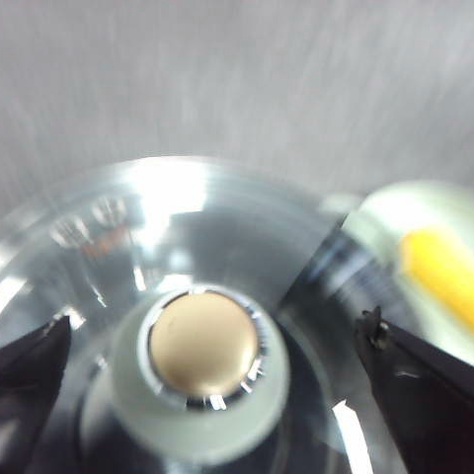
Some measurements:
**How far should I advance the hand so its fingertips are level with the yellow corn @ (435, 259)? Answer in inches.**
8.9

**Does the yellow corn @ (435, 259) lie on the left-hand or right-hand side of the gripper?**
right

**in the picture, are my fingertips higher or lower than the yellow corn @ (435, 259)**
lower

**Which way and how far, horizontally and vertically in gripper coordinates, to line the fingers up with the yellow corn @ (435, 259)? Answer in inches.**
right by 7.1, down by 2.9

